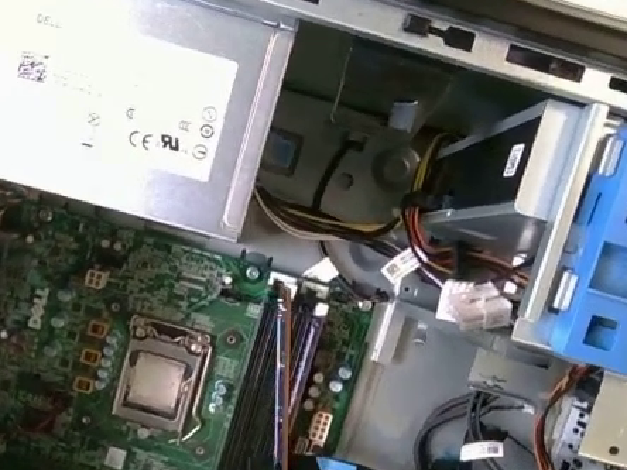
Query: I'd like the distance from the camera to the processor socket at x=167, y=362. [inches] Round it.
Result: around 14 inches
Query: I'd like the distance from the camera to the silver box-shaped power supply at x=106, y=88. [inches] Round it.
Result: around 8 inches
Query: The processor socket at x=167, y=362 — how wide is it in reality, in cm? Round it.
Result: around 5 centimetres
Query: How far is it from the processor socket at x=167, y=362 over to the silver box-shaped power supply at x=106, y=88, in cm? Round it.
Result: around 19 centimetres
